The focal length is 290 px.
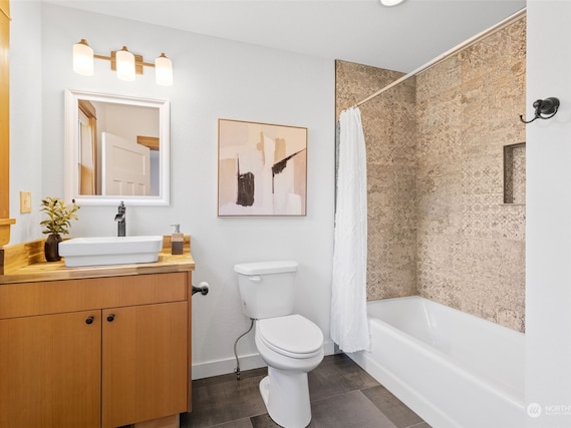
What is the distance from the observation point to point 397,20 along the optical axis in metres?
1.85

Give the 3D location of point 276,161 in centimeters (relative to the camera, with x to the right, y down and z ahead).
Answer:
(-7, -40, 217)

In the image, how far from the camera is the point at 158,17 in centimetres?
181

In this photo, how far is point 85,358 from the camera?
4.35ft

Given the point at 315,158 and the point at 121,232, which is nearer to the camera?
the point at 121,232

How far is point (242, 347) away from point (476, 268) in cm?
184

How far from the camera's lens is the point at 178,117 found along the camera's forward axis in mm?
1942

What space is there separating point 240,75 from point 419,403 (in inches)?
95.5

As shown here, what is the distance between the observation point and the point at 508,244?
6.38ft

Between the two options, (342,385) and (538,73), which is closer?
(538,73)

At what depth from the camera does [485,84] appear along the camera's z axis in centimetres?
208

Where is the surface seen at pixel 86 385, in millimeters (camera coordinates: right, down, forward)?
(-940, 810, 1330)

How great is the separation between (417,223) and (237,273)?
1729mm

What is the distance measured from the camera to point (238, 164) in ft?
6.80

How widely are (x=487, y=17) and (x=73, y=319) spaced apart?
2.88 metres

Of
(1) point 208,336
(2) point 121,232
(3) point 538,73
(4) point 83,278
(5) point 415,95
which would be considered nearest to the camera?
(3) point 538,73

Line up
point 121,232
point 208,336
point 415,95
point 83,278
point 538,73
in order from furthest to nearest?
point 415,95 > point 208,336 > point 121,232 > point 83,278 > point 538,73

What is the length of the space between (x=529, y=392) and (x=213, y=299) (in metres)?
1.72

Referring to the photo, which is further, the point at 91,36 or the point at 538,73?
the point at 91,36

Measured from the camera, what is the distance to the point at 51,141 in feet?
5.53

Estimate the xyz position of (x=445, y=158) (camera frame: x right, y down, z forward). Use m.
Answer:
(1.32, -0.46, 2.39)

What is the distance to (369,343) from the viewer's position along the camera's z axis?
2.10 m

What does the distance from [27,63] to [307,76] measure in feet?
5.76
